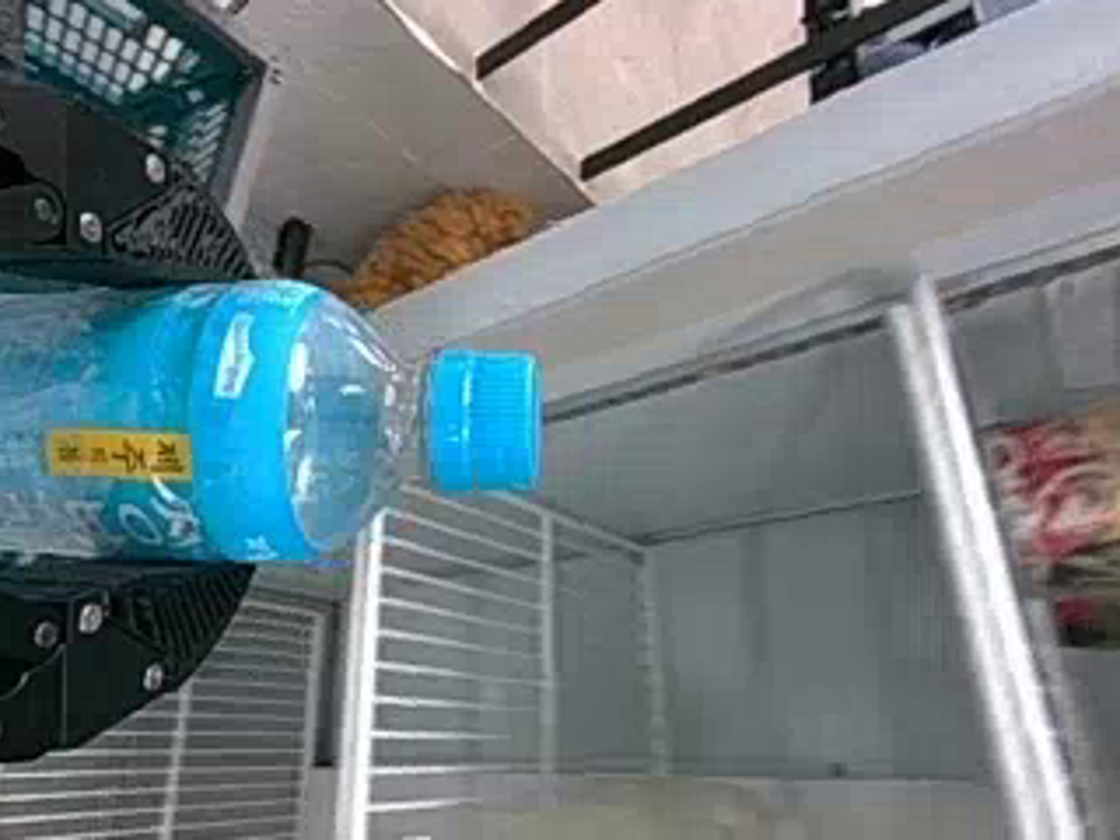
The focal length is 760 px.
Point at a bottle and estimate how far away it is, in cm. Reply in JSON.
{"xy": [194, 425], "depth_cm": 14.5}
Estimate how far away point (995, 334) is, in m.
0.334
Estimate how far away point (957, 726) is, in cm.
51.7
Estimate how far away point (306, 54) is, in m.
1.052
